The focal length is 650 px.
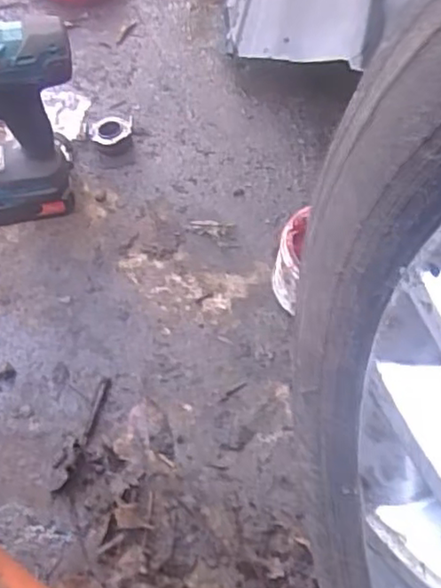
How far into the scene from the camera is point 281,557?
0.578m

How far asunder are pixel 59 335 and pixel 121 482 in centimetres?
16.7

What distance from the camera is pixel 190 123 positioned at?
0.825 meters

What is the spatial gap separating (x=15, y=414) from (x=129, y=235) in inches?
9.11

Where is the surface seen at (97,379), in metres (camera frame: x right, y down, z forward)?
(-0.124, 0.084, 0.646)

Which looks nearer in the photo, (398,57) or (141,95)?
(398,57)

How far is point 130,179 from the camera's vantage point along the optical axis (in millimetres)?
776

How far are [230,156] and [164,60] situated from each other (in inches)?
7.61

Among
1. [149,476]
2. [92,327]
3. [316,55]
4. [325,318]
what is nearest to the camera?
[325,318]

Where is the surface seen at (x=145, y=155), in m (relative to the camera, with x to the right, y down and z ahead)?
(-0.095, -0.174, 0.796)

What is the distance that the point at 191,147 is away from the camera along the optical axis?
0.804 m

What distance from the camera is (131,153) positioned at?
2.602 ft

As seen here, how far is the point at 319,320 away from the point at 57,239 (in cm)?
46.8

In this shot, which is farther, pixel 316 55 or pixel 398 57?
pixel 316 55

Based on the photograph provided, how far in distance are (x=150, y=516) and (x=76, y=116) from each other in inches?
19.79

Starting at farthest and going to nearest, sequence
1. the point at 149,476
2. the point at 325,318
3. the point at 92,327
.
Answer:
the point at 92,327, the point at 149,476, the point at 325,318

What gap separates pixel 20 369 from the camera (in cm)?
64.4

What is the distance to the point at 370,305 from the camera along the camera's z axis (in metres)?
0.290

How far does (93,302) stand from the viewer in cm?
68.7

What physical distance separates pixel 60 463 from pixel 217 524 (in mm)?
149

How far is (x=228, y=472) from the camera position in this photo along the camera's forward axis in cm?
61.1

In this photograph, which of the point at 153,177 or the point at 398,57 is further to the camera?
the point at 153,177

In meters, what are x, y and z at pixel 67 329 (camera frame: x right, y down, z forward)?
(-0.161, 0.036, 0.673)
